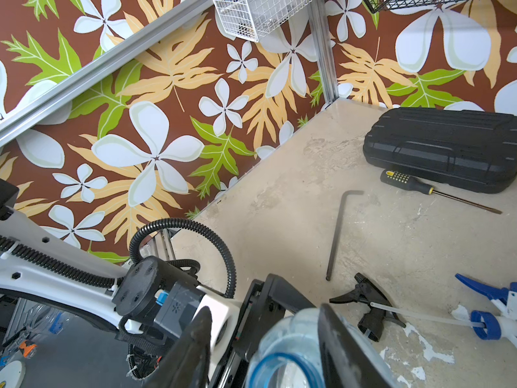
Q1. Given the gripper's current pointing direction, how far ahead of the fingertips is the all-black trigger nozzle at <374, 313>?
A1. 0.161 m.

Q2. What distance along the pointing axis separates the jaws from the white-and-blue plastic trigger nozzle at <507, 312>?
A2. 0.127 m.

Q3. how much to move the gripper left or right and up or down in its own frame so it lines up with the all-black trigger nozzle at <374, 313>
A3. 0.168 m to the right and 0.213 m down.

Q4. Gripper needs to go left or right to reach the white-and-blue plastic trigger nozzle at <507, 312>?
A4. Right.

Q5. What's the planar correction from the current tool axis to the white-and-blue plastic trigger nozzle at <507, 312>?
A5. 0.315 m to the right and 0.166 m down.

